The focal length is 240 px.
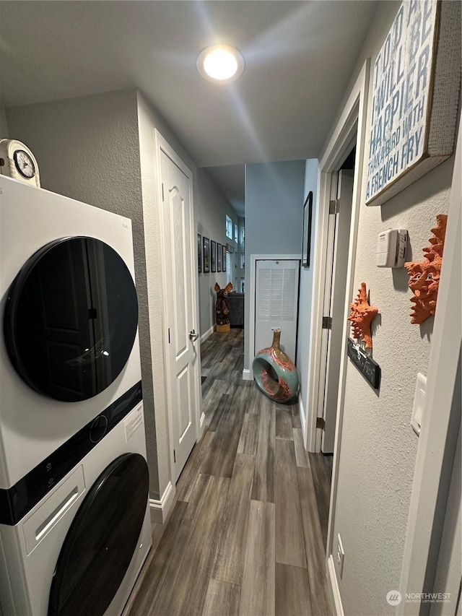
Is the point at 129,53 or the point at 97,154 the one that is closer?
the point at 129,53

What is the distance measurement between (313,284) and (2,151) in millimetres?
1803

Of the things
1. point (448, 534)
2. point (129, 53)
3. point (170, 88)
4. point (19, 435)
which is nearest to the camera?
point (448, 534)

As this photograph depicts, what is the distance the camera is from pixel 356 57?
37.6 inches

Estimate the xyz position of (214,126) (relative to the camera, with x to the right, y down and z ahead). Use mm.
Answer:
(-93, -1037, 1391)

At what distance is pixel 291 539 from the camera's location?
1.34 m

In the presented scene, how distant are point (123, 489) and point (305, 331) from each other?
1.89 metres

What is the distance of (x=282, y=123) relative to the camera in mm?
1387

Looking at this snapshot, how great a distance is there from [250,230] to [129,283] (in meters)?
2.19

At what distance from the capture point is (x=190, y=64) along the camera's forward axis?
38.3 inches

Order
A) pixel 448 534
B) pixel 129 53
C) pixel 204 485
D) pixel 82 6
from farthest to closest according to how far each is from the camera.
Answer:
pixel 204 485
pixel 129 53
pixel 82 6
pixel 448 534

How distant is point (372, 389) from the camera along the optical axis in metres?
0.78

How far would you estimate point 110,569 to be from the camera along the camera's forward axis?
908 millimetres

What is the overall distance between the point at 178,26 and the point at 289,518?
7.74 feet

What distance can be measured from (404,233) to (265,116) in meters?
1.13

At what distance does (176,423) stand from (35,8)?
195 centimetres

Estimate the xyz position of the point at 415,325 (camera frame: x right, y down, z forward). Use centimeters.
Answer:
(43, 4, 57)

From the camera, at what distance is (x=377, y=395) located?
0.75m

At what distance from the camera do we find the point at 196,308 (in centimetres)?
204

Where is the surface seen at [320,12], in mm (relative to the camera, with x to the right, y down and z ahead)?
(289, -958, 792)

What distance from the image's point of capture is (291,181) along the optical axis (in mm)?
2777
